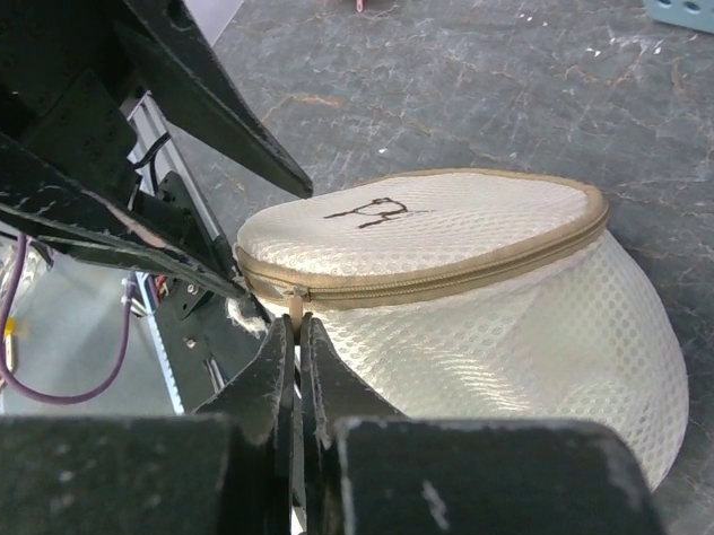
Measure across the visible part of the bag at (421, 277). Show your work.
Real size ≈ 18.5 cm
Opposite edges: (244, 225), (680, 354)
Size in pixels = √((680 − 244)² + (354 − 225)²) = 455 px
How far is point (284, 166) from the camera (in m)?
0.186
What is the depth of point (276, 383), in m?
0.093
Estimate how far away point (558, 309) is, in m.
0.165
